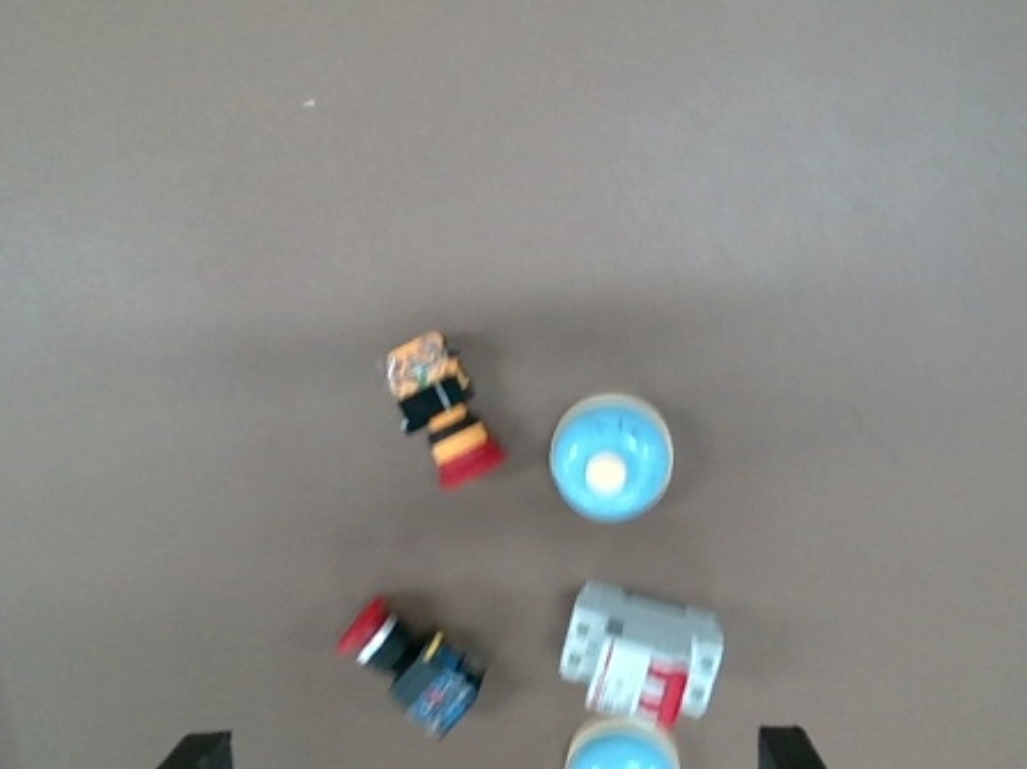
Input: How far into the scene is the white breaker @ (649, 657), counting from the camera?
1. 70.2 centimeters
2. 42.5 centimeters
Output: 2
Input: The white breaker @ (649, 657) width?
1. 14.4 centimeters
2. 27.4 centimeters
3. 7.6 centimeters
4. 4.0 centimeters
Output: 3
